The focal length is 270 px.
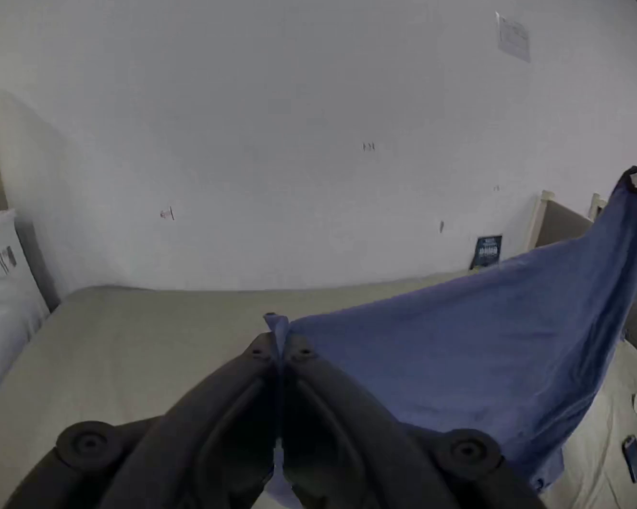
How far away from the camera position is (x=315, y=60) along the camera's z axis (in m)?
0.632

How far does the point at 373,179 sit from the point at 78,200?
3.310 feet

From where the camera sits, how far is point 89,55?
45.2 centimetres

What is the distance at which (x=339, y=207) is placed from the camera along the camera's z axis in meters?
0.867

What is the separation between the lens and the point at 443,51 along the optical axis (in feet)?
2.218

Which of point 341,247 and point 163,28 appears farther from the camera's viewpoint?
point 341,247

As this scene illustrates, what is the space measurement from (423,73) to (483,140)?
0.357m

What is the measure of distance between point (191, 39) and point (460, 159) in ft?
3.180

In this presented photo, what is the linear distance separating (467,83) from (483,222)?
1.863 feet

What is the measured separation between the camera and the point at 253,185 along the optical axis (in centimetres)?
77.6

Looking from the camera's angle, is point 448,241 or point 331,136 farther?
point 448,241

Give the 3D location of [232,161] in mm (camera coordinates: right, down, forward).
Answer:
(-247, -267, 728)

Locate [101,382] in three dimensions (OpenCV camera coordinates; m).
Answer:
(-0.506, 0.333, 0.474)

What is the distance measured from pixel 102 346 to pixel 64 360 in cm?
12.5

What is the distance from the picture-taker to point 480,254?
3.635 ft

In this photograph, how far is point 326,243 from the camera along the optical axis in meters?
0.920

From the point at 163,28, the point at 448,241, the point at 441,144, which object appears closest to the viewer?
the point at 163,28

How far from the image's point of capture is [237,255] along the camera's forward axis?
87.5 cm

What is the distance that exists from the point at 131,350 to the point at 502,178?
1438mm

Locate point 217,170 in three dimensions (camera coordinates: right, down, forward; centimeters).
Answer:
(-29.4, -24.4, 73.1)

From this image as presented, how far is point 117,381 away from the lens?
0.493 metres

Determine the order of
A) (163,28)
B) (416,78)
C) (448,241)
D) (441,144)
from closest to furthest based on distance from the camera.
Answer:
(163,28) → (416,78) → (441,144) → (448,241)
